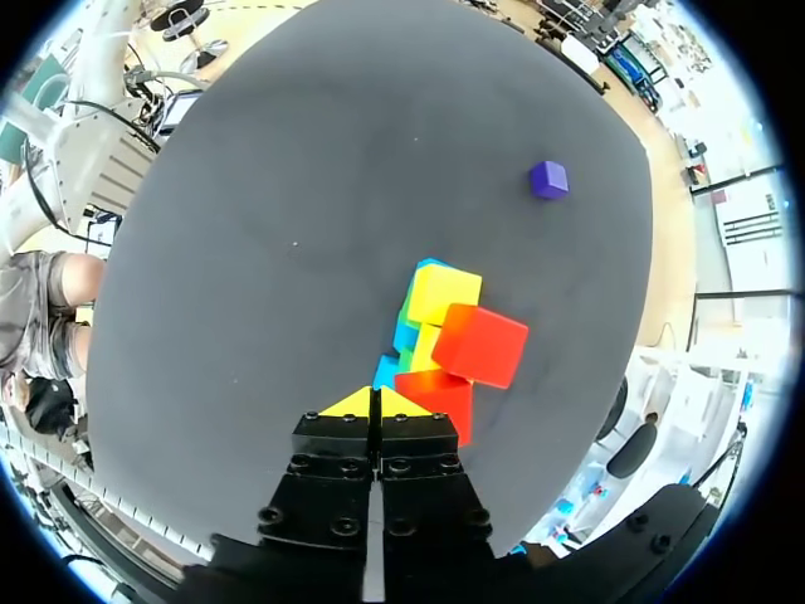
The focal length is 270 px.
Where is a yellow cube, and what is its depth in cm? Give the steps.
Location: (440, 286)
Endpoints: (439, 325), (450, 266)
Apparent size = √((450 - 439)² + (325 - 266)²) = 60 px
Physical size ≈ 3.0 cm
Depth = focal length × physical size / apparent size = 270 × 3.0 / 60 = 13.5 cm
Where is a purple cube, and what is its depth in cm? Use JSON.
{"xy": [549, 176], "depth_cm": 21.2}
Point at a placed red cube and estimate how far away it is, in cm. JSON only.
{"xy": [479, 346], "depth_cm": 10.3}
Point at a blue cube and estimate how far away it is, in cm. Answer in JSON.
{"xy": [390, 365], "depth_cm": 20.2}
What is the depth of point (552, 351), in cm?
23.0
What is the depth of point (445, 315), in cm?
13.0
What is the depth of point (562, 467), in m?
0.231
